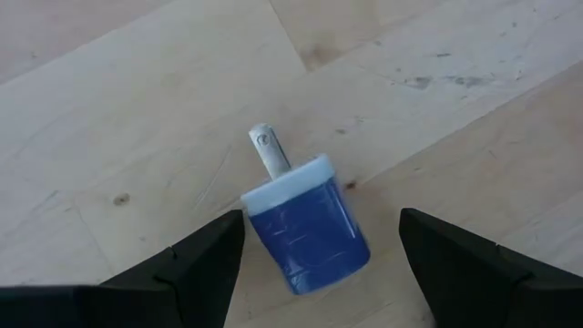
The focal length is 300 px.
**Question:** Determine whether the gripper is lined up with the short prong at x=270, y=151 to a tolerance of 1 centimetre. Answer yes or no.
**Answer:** no

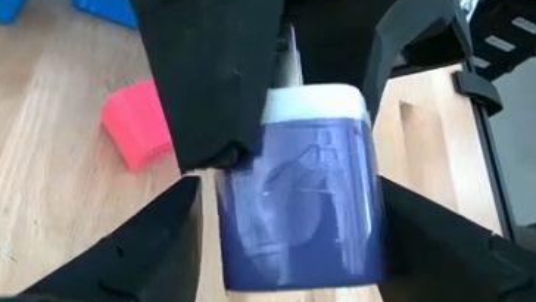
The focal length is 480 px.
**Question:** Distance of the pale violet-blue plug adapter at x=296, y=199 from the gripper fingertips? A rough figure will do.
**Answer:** 3 centimetres

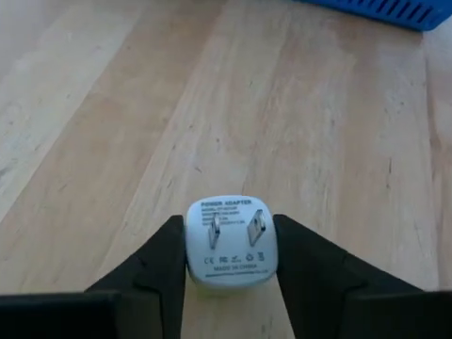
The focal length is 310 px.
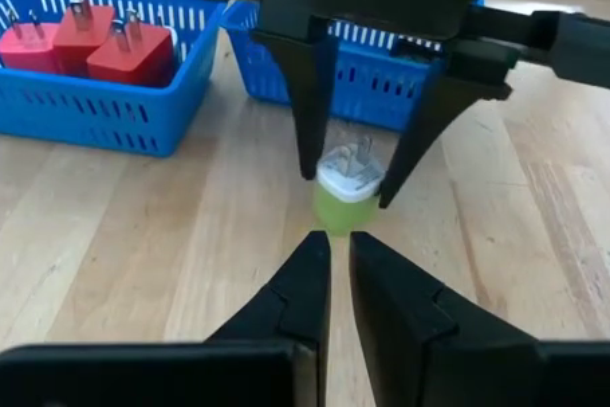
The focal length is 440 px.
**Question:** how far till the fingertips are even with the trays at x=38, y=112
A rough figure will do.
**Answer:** 13 centimetres

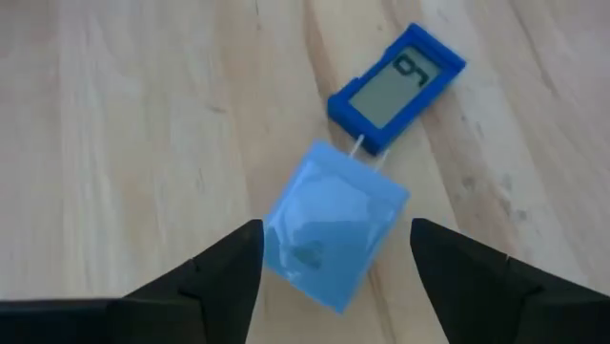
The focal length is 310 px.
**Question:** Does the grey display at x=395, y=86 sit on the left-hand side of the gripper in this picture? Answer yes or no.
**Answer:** no

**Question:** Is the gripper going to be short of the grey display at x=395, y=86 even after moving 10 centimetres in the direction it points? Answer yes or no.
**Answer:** no

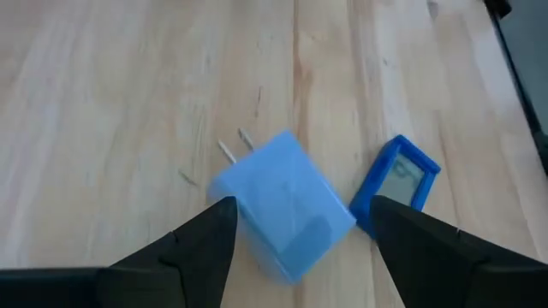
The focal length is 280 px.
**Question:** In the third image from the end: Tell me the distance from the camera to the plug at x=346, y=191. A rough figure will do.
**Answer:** 20 centimetres

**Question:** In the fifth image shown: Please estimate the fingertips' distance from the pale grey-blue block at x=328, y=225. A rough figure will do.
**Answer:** 1 centimetre

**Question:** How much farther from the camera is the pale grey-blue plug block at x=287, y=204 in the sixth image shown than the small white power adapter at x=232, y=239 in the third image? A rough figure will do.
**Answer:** 3 centimetres

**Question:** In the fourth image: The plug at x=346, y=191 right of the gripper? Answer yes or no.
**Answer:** yes

